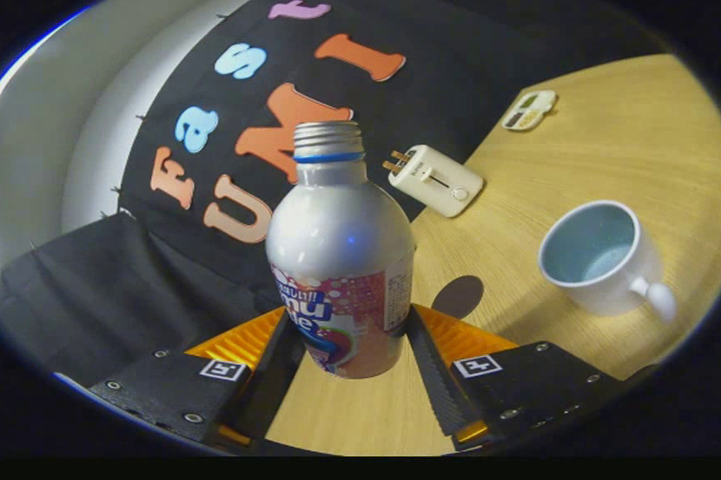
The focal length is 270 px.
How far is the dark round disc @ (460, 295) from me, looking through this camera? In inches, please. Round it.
around 13in

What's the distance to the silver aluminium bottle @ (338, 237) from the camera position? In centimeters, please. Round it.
around 10cm

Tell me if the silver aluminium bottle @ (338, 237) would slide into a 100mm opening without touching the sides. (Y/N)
Y

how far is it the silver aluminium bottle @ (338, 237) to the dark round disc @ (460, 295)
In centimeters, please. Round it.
around 32cm

